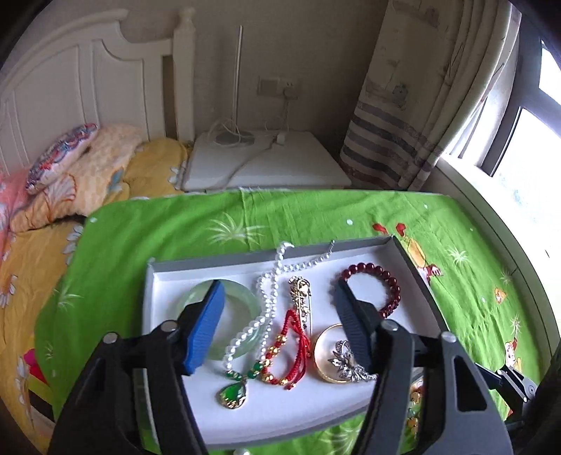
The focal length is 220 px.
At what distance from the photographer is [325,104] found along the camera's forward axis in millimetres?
844

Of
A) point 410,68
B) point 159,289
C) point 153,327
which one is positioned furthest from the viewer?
point 410,68

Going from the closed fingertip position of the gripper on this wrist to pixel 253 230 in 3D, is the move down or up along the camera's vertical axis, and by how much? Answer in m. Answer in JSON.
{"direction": "up", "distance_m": 0.035}

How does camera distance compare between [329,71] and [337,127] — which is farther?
[337,127]

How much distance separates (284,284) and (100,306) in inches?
8.29

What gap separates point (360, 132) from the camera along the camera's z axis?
667mm

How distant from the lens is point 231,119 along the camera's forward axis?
2.501 feet

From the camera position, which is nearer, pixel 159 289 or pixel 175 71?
pixel 159 289

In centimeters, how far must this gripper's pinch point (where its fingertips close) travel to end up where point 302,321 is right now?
8.4

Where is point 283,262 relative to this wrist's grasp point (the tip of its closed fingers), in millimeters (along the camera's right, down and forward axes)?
(5, -1, 99)

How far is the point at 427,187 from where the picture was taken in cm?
54.5

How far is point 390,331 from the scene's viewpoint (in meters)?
0.07

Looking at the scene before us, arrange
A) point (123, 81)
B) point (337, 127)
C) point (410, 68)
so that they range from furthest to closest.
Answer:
point (337, 127)
point (123, 81)
point (410, 68)

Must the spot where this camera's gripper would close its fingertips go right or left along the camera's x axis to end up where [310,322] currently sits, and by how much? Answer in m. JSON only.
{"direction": "right", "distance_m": 0.030}

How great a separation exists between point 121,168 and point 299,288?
2.239 ft

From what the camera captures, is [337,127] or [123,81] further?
[337,127]

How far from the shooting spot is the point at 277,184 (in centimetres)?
61.6

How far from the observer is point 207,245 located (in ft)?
0.81

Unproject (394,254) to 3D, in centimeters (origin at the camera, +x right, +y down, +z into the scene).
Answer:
(15.0, 3.2, 25.2)

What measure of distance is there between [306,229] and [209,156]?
53.5cm

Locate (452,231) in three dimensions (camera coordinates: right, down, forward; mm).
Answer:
(354, 1, 340)

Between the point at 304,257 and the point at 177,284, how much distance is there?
0.458 feet

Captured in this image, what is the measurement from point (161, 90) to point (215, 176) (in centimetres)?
47.6

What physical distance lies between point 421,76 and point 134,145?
1.03 m

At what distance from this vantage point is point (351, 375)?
0.15 meters

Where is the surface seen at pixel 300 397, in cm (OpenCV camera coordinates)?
(1.8, 14.4, 14.5)

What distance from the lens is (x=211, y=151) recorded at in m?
0.70
